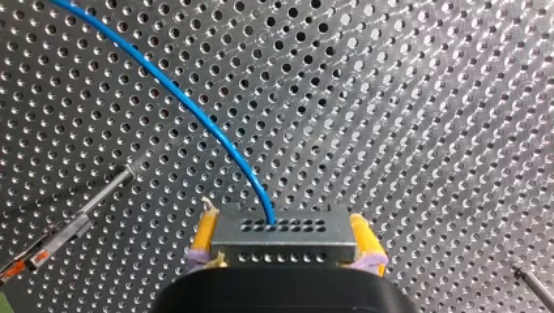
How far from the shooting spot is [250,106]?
354mm

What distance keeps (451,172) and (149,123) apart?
0.916ft

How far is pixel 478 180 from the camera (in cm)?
36.3

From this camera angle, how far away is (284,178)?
37.4 centimetres

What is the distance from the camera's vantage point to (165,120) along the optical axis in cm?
35.6

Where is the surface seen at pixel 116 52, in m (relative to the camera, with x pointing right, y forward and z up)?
(-0.139, 0.340, 0.099)

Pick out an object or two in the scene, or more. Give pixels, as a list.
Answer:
- grey connector (284,236)

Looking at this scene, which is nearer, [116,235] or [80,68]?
[80,68]

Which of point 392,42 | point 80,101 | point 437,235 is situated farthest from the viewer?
point 437,235

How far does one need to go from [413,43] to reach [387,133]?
3.07 inches

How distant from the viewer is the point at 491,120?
13.55 inches

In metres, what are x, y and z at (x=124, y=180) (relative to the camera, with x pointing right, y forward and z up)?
(-0.146, 0.375, -0.012)

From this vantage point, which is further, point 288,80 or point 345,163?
point 345,163

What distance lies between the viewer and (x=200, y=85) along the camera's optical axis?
0.344m

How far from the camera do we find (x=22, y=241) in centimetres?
40.6

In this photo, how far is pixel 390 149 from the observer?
0.357 m

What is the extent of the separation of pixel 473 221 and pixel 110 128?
35.3 cm

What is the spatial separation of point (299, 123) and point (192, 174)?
11.3 cm
